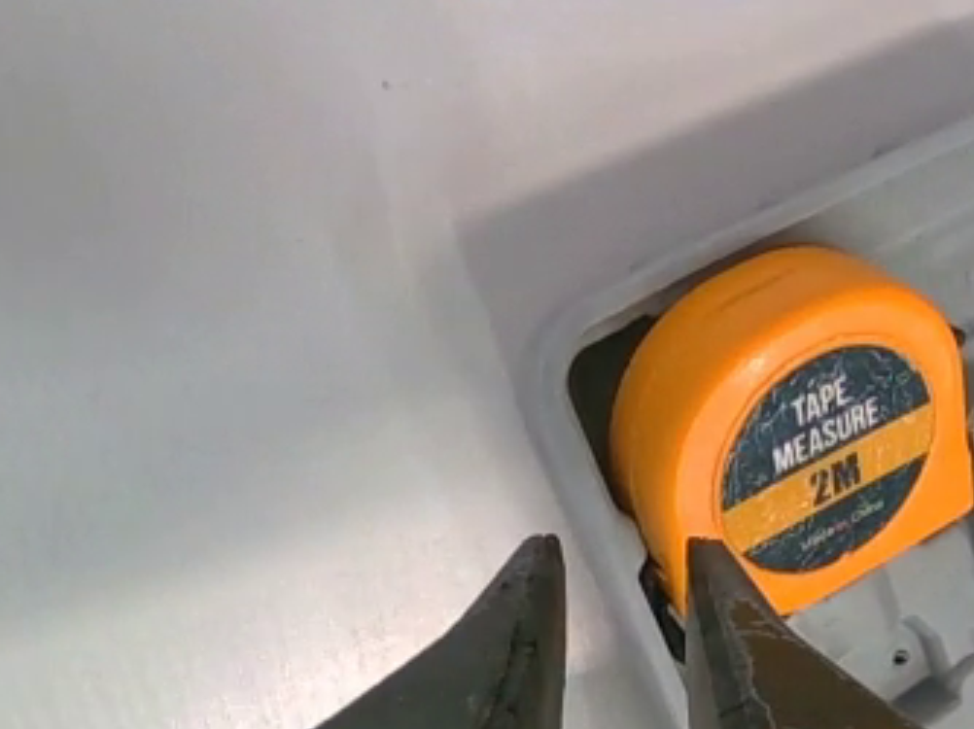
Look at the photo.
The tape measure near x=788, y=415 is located 4 centimeters from the end effector's fingertips.
